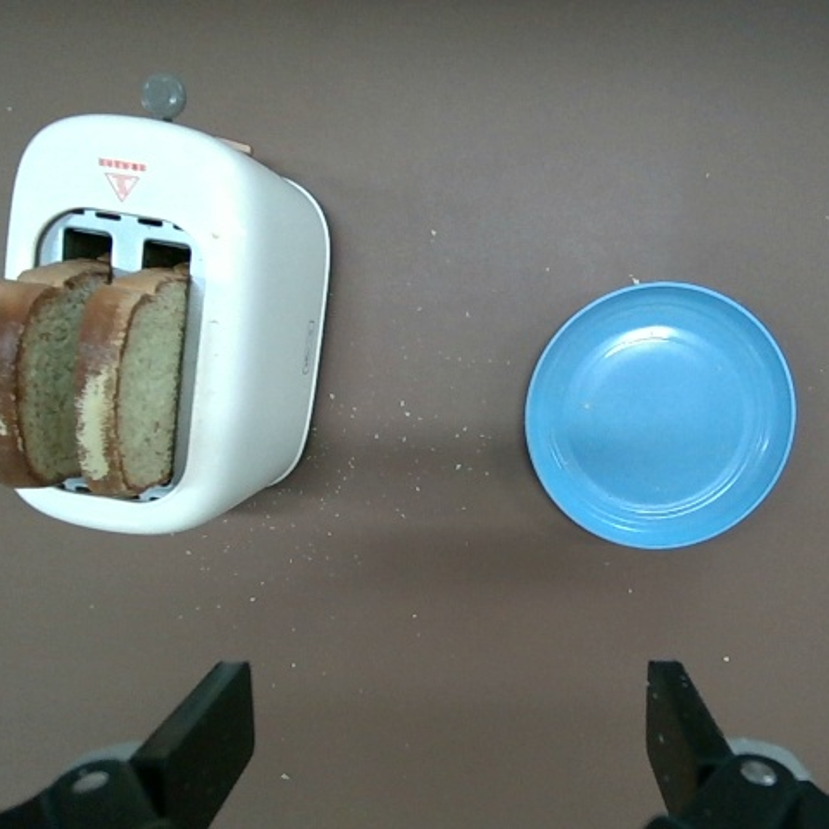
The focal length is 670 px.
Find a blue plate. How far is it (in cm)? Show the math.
Position in the image: (664, 396)
Edge pixels: (525, 416), (795, 416)
Size in pixels = 795 - 525 = 270 px
Physical size ≈ 19.9 cm
Distance = focal length · physical size / size in pixels = 670 · 19.9 / 270 = 49.4 cm
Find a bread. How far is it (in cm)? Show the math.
Position in the image: (30, 318)
Edge pixels: (11, 486), (47, 266)
Size in pixels = √((47 - 11)² + (486 - 266)²) = 223 px
Physical size ≈ 10.3 cm
Distance = focal length · physical size / size in pixels = 670 · 10.3 / 223 = 30.9 cm
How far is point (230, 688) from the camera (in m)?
0.137
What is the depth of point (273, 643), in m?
0.544
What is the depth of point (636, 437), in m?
0.512
